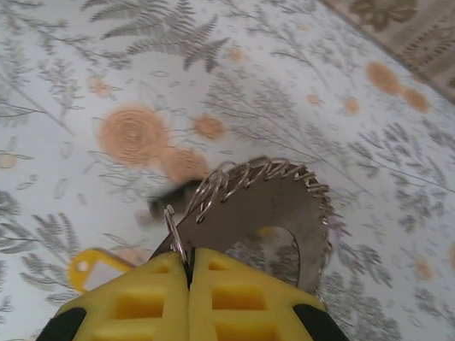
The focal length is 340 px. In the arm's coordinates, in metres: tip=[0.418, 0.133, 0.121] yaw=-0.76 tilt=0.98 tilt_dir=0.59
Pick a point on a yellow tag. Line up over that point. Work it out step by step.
Yellow tag: at (91, 270)
Spot straight below the gripper: (126, 296)
Gap right in the picture: about -0.020 m
Gap up in the picture: about 0.013 m
Picture right, in the arm's axes = (cos(yaw), sin(yaw)) = (cos(-0.76), sin(-0.76)) = (0.725, -0.689)
Picture up, in the arm's axes = (-sin(yaw), cos(yaw)) = (0.689, 0.725)
Move = gap right * picture right + gap up * picture up = -0.020 * (0.725, -0.689) + 0.013 * (0.689, 0.725) = (-0.006, 0.023) m
New position = tip + move = (0.418, 0.133) + (-0.006, 0.023) = (0.412, 0.156) m
Distance to move = sqrt((-0.006)^2 + 0.023^2) = 0.024 m
Already lined up (within 0.02 m)? 0.024 >= 0.02, so no
